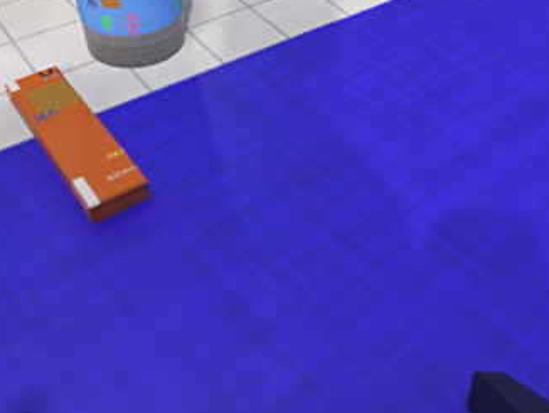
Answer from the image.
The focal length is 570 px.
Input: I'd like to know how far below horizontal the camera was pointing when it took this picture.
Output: approx. 48 degrees
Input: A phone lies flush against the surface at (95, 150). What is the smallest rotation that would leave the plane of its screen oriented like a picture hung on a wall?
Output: approx. 90 degrees
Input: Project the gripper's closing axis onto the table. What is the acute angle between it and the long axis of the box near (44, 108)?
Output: approx. 56 degrees
